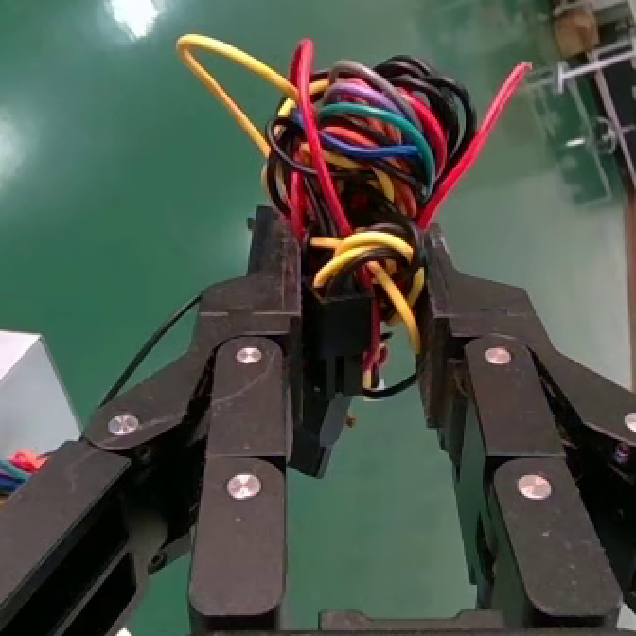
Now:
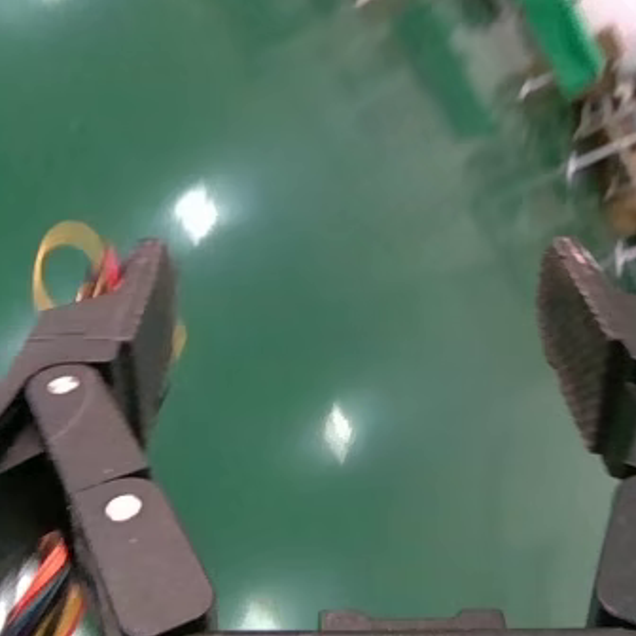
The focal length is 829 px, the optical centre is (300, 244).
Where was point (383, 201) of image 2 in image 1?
out of view
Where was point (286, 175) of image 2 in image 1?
out of view
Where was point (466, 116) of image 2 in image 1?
out of view
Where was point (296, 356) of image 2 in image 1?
[227, 148]
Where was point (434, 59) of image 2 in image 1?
out of view
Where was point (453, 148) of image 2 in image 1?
out of view
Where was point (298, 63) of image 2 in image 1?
out of view
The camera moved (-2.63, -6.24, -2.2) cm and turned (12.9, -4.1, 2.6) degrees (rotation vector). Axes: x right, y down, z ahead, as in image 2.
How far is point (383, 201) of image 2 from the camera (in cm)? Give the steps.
In image 1: out of view, so can't triangulate
Estimated depth ≈ 348.1 cm
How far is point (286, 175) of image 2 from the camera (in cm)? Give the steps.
In image 1: out of view, so can't triangulate
Estimated depth ≈ 285.1 cm
